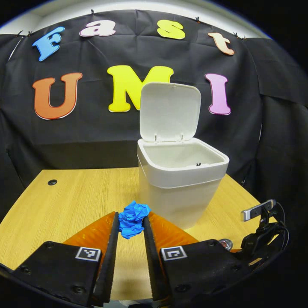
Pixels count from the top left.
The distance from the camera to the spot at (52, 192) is 457 mm.
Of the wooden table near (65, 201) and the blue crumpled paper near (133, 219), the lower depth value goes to the blue crumpled paper.
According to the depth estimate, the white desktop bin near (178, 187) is 254 mm from the camera.
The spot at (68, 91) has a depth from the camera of 509 mm.
